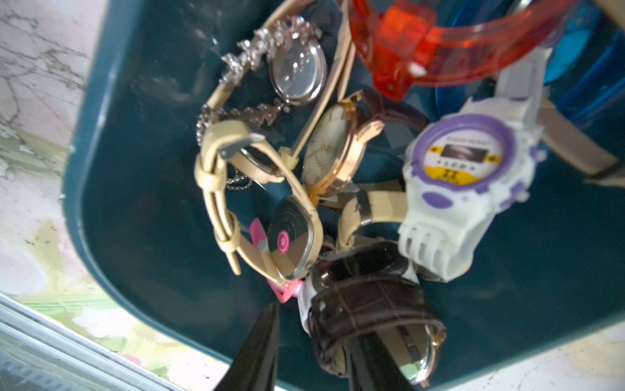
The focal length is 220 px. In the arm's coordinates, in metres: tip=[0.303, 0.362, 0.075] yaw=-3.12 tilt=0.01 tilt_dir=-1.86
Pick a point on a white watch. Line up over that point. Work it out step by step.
White watch: at (474, 156)
Where the gripper would land: (310, 316)
Error right in the picture: about 0.047 m
Error up in the picture: about 0.068 m
Picture right, in the arm's axes = (cos(yaw), sin(yaw)) = (cos(-3.12), sin(-3.12)) = (-1.000, -0.022)
Picture up, in the arm's axes = (-sin(yaw), cos(yaw)) = (0.022, -1.000)
Move = error right * picture right + error up * picture up = 0.047 * (-1.000, -0.022) + 0.068 * (0.022, -1.000) = (-0.046, -0.069) m
Target = tip + move = (0.303, 0.362) + (-0.046, -0.069) = (0.257, 0.293) m
Length of the move = sqrt((-0.046)^2 + (-0.069)^2) = 0.083 m
Lined up before the move (within 0.02 m)? 0.083 >= 0.02, so no
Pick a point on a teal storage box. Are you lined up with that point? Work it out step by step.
Teal storage box: at (539, 291)
Where the gripper would land: (310, 316)
Error right in the picture: about 0.093 m
Error up in the picture: about 0.015 m
Picture right, in the arm's axes = (cos(yaw), sin(yaw)) = (cos(-3.12), sin(-3.12)) = (-1.000, -0.022)
Picture up, in the arm's axes = (-sin(yaw), cos(yaw)) = (0.022, -1.000)
Move = error right * picture right + error up * picture up = 0.093 * (-1.000, -0.022) + 0.015 * (0.022, -1.000) = (-0.093, -0.017) m
Target = tip + move = (0.303, 0.362) + (-0.093, -0.017) = (0.210, 0.345) m
Length of the move = sqrt((-0.093)^2 + (-0.017)^2) = 0.095 m
Lined up (within 0.02 m)? 0.095 >= 0.02, so no
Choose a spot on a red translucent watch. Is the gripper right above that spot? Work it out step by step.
Red translucent watch: at (411, 52)
Where the gripper would land: (310, 316)
Error right in the picture: about 0.024 m
Error up in the picture: about 0.093 m
Picture right, in the arm's axes = (cos(yaw), sin(yaw)) = (cos(-3.12), sin(-3.12)) = (-1.000, -0.022)
Picture up, in the arm's axes = (-sin(yaw), cos(yaw)) = (0.022, -1.000)
Move = error right * picture right + error up * picture up = 0.024 * (-1.000, -0.022) + 0.093 * (0.022, -1.000) = (-0.022, -0.094) m
Target = tip + move = (0.303, 0.362) + (-0.022, -0.094) = (0.281, 0.268) m
Length of the move = sqrt((-0.022)^2 + (-0.094)^2) = 0.097 m
Lined up (within 0.02 m)? 0.097 >= 0.02, so no
